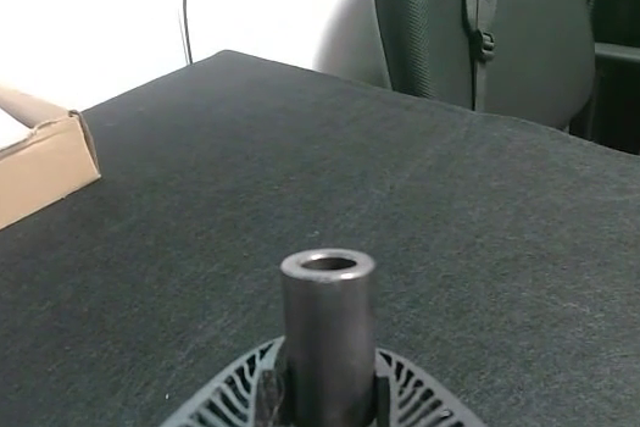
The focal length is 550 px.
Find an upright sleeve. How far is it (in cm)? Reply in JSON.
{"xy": [326, 321], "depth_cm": 11.4}
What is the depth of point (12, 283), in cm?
32.0
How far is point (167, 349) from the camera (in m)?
0.28
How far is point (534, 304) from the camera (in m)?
0.29
